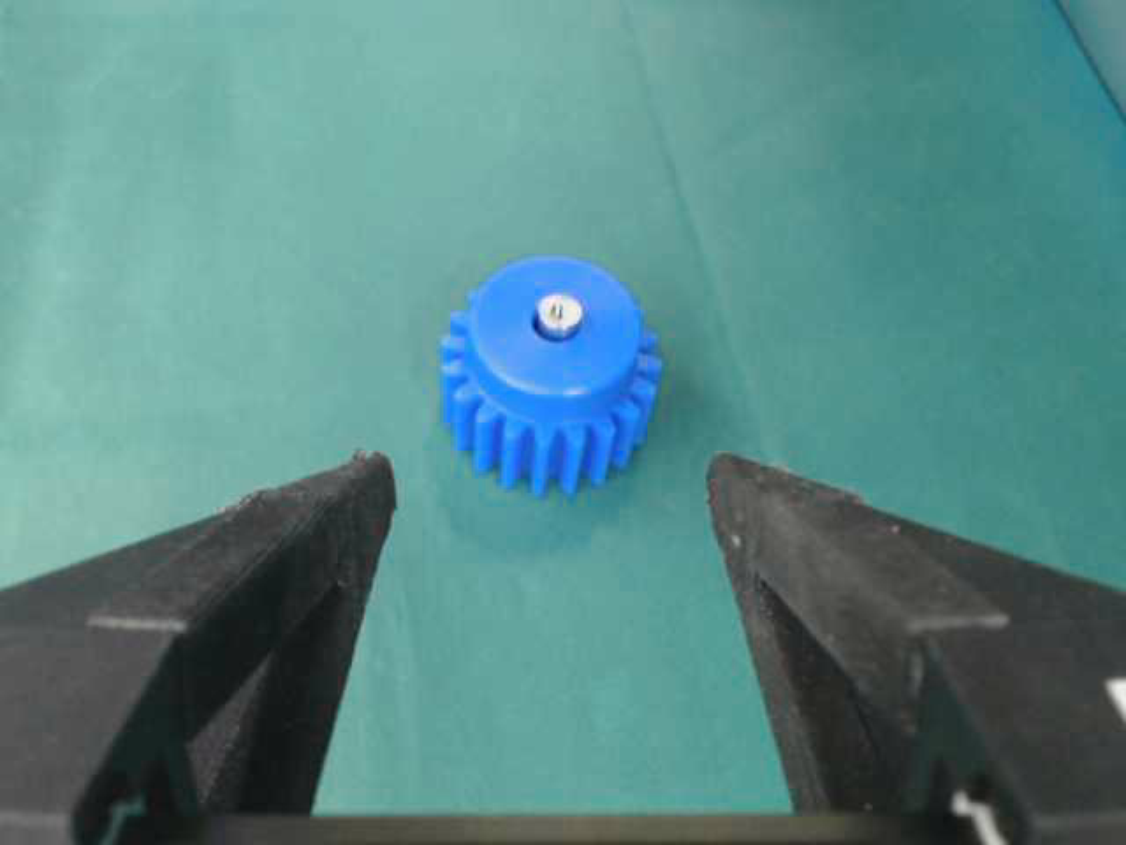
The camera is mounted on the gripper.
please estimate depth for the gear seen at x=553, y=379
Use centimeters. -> about 31.0 cm
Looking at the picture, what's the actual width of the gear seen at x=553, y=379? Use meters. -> about 0.063 m
